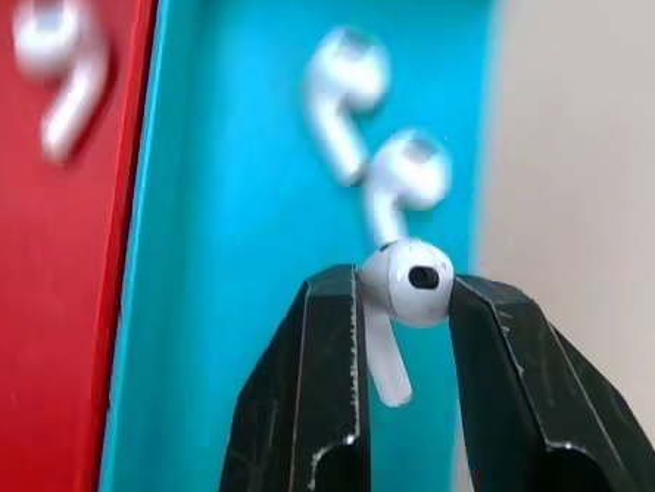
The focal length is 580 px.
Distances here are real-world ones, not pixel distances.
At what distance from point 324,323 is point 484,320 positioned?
22 millimetres

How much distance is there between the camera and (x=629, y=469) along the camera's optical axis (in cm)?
5.8

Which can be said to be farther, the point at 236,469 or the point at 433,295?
the point at 433,295

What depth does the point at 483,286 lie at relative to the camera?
0.089m

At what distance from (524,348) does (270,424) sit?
3.2cm

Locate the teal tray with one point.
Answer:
[228, 374]

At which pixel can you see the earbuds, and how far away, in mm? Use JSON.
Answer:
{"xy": [404, 282], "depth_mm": 98}

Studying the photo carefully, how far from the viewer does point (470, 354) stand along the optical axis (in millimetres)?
82

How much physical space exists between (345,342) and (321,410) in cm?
1.1

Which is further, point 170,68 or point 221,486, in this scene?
point 170,68

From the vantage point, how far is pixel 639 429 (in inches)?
2.43

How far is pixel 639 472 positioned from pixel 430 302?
0.045 meters

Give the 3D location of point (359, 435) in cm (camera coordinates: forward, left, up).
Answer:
(6.0, -0.3, -2.0)

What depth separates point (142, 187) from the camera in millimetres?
109

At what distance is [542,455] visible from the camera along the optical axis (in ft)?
0.196

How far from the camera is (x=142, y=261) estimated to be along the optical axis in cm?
11.0

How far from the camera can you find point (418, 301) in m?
0.098

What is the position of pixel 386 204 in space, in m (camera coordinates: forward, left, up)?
(0.140, -0.014, 0.010)
